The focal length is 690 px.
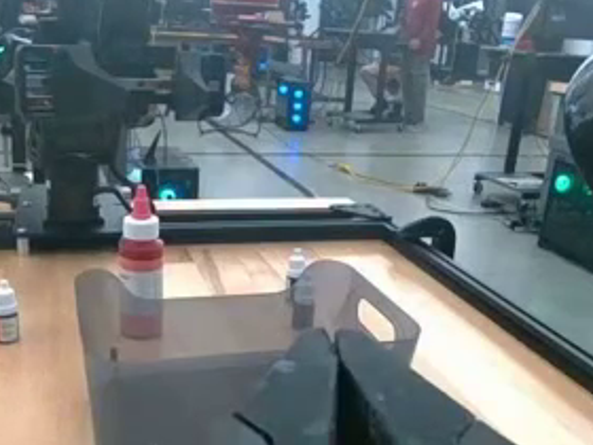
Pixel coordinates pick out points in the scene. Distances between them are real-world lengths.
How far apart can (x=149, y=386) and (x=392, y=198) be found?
341.4 cm

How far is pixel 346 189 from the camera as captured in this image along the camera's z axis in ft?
12.113

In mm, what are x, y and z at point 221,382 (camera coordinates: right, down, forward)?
(-42, 89, 376)

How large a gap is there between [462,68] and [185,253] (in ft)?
14.049

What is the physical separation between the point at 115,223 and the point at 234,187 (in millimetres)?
2778

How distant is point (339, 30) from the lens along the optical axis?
15.518 feet

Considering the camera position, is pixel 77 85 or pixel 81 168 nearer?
pixel 77 85

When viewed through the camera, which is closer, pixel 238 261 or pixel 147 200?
pixel 147 200

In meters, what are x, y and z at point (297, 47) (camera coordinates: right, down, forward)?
(-0.002, -1.191, 4.762)

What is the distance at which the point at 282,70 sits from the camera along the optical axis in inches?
188.71

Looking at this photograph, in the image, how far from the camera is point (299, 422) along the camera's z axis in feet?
0.242

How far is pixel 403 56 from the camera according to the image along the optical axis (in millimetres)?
4722

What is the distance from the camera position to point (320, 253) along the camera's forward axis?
798 mm

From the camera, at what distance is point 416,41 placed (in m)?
4.648

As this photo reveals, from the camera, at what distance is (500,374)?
1.786 ft

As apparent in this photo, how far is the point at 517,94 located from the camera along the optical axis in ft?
13.159

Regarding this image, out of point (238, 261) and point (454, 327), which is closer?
point (454, 327)

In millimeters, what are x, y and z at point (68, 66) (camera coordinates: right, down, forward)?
(-197, -134, 587)

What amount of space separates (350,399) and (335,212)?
810 millimetres

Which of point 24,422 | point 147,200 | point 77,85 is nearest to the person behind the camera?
point 24,422

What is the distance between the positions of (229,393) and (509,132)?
4.064 m

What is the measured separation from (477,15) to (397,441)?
4.873m

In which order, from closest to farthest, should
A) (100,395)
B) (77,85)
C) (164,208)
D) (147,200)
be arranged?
(100,395) → (147,200) → (77,85) → (164,208)
